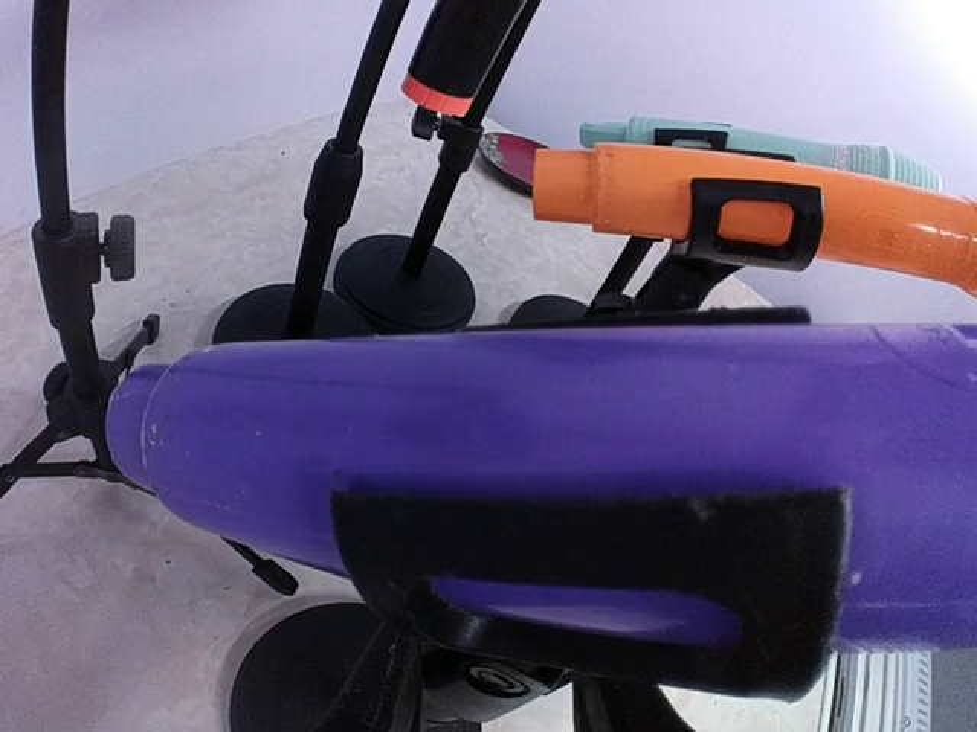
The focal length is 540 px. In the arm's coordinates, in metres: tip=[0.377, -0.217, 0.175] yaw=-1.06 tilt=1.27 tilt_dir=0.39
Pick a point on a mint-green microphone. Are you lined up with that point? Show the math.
Mint-green microphone: pixel (877, 160)
Where the gripper would land if it went straight down: (496, 633)
Gap right in the picture ~ 0.199 m
Gap up in the picture ~ 0.214 m
Picture right, in the arm's axes = (cos(yaw), sin(yaw)) = (cos(-1.06), sin(-1.06)) = (0.489, -0.872)
Picture up, in the arm's axes = (-sin(yaw), cos(yaw)) = (0.872, 0.489)
Move = gap right * picture right + gap up * picture up = 0.199 * (0.489, -0.872) + 0.214 * (0.872, 0.489) = (0.284, -0.069) m
Target = tip + move = (0.377, -0.217) + (0.284, -0.069) = (0.661, -0.286) m
Distance to move = sqrt(0.284**2 + (-0.069)**2) = 0.292 m
Lined up (within 0.02 m)? 0.292 >= 0.02, so no
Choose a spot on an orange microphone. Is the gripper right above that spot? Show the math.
Orange microphone: pixel (735, 209)
Where the gripper would land if it went straight down: (496, 633)
Gap right in the picture ~ 0.063 m
Gap up in the picture ~ 0.112 m
Picture right, in the arm's axes = (cos(yaw), sin(yaw)) = (cos(-1.06), sin(-1.06)) = (0.489, -0.872)
Picture up, in the arm's axes = (-sin(yaw), cos(yaw)) = (0.872, 0.489)
Move = gap right * picture right + gap up * picture up = 0.063 * (0.489, -0.872) + 0.112 * (0.872, 0.489) = (0.128, 0.000) m
Target = tip + move = (0.377, -0.217) + (0.128, 0.000) = (0.505, -0.217) m
Distance to move = sqrt(0.128**2 + 0.000**2) = 0.128 m
Lined up (within 0.02 m)? 0.128 >= 0.02, so no
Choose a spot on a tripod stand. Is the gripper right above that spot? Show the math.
Tripod stand: pixel (72, 250)
Where the gripper would land if it went straight down: (496, 633)
Gap right in the picture ~ -0.134 m
Gap up in the picture ~ 0.088 m
Picture right, in the arm's axes = (cos(yaw), sin(yaw)) = (cos(-1.06), sin(-1.06)) = (0.489, -0.872)
Picture up, in the arm's axes = (-sin(yaw), cos(yaw)) = (0.872, 0.489)
Move = gap right * picture right + gap up * picture up = -0.134 * (0.489, -0.872) + 0.088 * (0.872, 0.489) = (0.011, 0.160) m
Target = tip + move = (0.377, -0.217) + (0.011, 0.160) = (0.388, -0.057) m
Distance to move = sqrt(0.011**2 + 0.160**2) = 0.160 m
Lined up (within 0.02 m)? 0.160 >= 0.02, so no
